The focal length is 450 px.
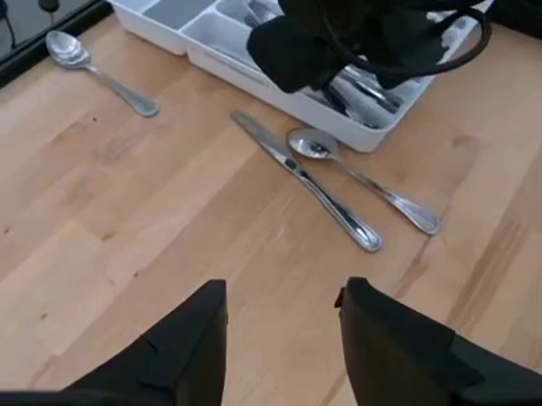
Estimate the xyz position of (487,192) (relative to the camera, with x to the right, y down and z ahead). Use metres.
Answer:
(0.213, -0.010, 0.459)

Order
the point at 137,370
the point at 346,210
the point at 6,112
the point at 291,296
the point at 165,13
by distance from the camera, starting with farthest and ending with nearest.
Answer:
the point at 165,13, the point at 6,112, the point at 346,210, the point at 291,296, the point at 137,370

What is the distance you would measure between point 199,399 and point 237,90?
18.86 inches

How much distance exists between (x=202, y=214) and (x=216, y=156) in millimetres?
72

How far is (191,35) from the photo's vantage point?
1.714 feet

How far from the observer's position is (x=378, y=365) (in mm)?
82

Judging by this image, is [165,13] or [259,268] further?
[165,13]

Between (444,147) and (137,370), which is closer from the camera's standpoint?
(137,370)

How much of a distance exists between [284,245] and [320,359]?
0.354ft

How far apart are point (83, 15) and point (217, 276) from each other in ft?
1.309

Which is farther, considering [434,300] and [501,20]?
[501,20]

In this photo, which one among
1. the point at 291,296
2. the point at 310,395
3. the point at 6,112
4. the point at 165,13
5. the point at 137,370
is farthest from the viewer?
the point at 165,13

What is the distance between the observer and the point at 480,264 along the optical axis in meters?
0.414

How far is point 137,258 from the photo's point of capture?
0.399 metres

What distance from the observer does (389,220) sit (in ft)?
1.430

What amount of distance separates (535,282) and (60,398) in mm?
452

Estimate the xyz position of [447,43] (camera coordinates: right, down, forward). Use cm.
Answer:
(20.1, -18.3, 53.7)

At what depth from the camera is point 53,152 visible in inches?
18.19

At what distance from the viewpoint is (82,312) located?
36.7 centimetres

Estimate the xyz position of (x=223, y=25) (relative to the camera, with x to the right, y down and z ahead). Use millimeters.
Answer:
(-57, -208, 532)

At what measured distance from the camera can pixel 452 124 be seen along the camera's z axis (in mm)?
510

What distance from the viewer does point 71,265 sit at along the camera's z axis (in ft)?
1.285

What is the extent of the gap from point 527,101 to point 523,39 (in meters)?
0.114
